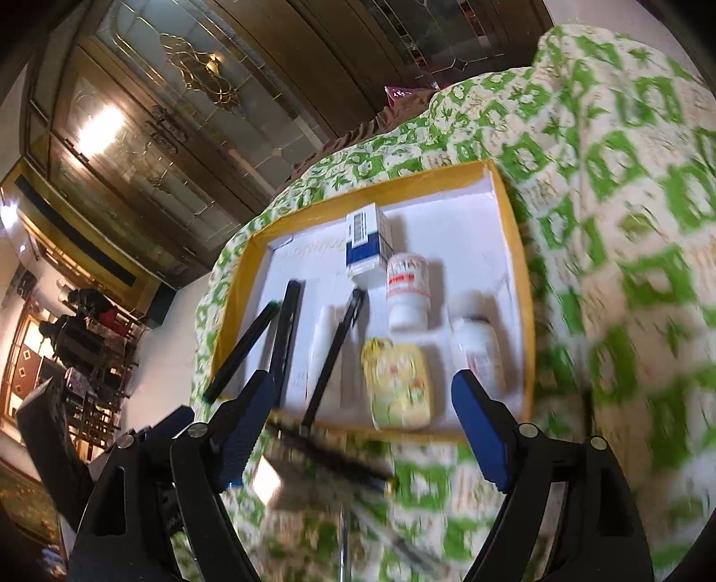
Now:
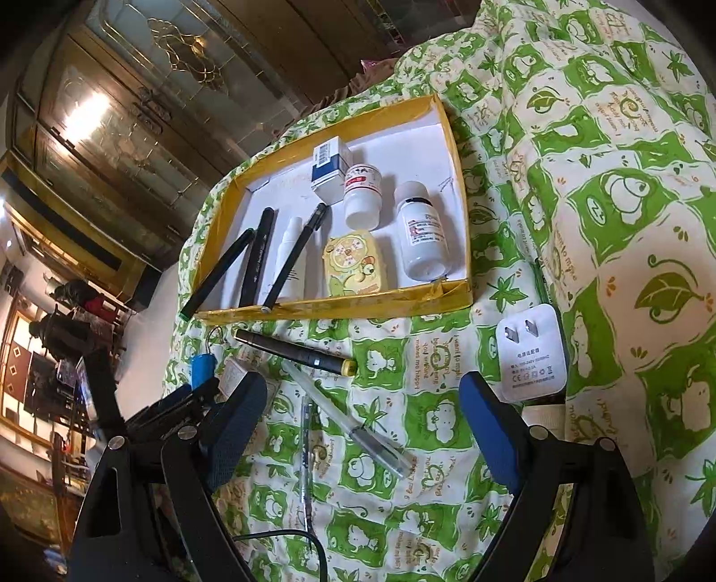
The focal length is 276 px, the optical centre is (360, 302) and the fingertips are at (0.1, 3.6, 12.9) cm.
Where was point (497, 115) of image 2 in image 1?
[561, 197]
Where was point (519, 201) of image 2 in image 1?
[586, 333]
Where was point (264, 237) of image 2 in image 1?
[290, 317]
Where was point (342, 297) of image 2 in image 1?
[388, 428]
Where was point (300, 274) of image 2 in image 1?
[336, 377]
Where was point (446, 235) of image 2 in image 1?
[503, 360]
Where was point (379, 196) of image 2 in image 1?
[428, 298]
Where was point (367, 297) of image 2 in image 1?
[414, 433]
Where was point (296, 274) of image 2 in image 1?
[332, 382]
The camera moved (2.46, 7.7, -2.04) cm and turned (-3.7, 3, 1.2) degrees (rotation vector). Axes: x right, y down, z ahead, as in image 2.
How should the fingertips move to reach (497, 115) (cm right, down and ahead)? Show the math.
Same point in image 1: (561, 197)
Lens distortion: too large to triangulate
Depth by eye ≈ 19.5 cm
Right of the camera ≈ 13.2 cm
Down from the camera ≈ -18.0 cm
From the fingertips = (right, down, depth) − fingertips = (13.2, -18.0, 19.5) − (0.1, 3.6, 12.9) = (13.1, -21.6, 6.6) cm
Between the fingers? no
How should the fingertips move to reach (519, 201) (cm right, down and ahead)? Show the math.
Same point in image 1: (586, 333)
Lens distortion: too large to triangulate
Depth by eye ≈ 14.5 cm
Right of the camera ≈ 10.1 cm
Down from the camera ≈ -6.4 cm
From the fingertips = (right, down, depth) − fingertips = (10.1, -6.4, 14.5) − (0.1, 3.6, 12.9) = (10.0, -10.0, 1.6) cm
Between the fingers? no
